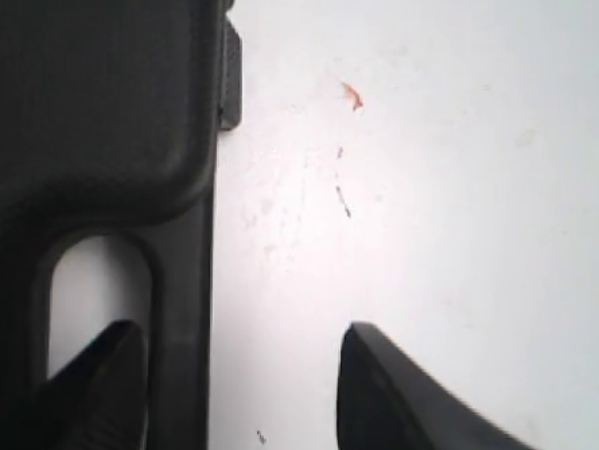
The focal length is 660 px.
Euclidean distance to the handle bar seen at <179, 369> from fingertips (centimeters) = 3
